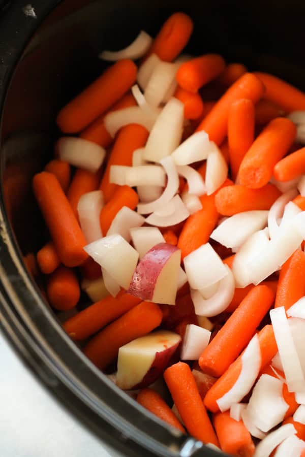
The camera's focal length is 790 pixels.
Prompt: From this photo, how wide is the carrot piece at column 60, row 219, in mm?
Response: Somewhere near 15 millimetres.

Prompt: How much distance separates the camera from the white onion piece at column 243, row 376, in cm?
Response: 36.8 centimetres.

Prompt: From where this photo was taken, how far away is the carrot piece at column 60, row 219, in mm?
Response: It's about 407 millimetres away.

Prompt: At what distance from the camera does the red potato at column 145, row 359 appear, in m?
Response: I'd estimate 0.368 metres.

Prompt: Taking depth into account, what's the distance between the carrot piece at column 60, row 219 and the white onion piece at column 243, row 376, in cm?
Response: Best guess: 12.2 centimetres.

